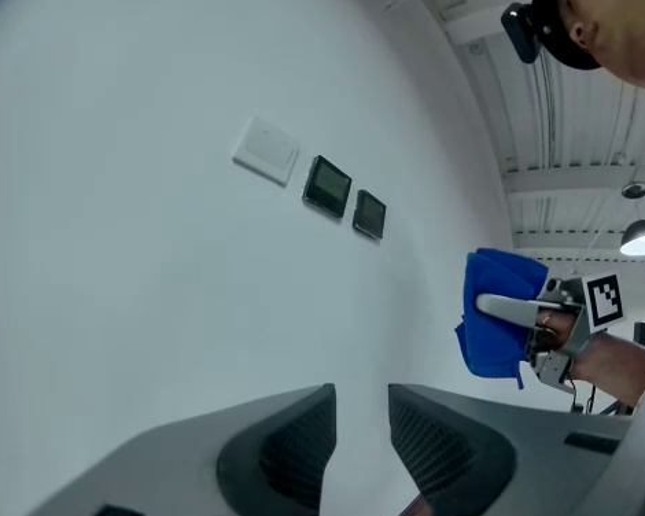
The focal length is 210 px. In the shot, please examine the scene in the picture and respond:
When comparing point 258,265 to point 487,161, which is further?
point 487,161

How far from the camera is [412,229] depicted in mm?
540

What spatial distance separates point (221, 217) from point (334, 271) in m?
0.205

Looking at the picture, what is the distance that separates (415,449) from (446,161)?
939 mm

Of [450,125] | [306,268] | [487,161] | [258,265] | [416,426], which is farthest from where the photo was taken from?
[487,161]

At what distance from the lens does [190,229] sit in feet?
0.829

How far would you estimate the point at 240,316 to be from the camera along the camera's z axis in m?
0.281

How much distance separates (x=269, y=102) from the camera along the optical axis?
0.316m

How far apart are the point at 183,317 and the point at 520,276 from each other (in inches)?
16.10

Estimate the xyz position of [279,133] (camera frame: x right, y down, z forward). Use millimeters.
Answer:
(-73, -199, 316)

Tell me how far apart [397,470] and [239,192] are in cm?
91.0

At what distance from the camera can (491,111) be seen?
3.342ft

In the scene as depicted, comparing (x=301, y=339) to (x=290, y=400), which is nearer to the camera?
(x=290, y=400)

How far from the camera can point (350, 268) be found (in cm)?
40.4

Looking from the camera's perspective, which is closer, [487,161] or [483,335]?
[483,335]

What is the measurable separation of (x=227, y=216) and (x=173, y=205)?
70mm

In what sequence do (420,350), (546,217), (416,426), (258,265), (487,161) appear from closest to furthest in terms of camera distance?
(416,426)
(258,265)
(420,350)
(487,161)
(546,217)

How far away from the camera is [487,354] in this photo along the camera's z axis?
16.8cm

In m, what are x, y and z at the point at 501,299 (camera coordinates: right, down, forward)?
(0.196, 0.042, 0.173)

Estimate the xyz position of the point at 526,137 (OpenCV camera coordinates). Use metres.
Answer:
(1.479, -0.992, 1.021)

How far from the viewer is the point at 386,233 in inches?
18.72

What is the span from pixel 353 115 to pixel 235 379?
0.553m

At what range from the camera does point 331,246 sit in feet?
1.247
